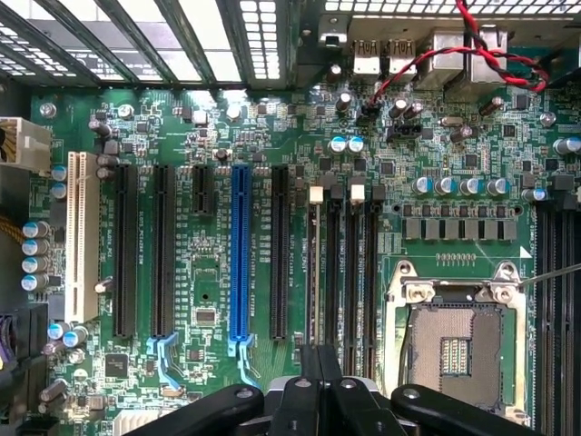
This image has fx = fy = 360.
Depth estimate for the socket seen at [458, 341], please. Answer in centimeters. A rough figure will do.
It's 19 centimeters away.
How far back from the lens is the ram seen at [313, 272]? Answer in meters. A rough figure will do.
I'd say 0.19 meters.
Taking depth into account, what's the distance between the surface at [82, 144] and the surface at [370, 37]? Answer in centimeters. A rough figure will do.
approx 16 centimeters
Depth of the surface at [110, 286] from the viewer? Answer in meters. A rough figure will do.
It's about 0.18 meters away.
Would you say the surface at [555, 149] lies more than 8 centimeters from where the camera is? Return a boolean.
True
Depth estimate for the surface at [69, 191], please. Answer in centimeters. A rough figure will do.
Close to 18 centimeters.
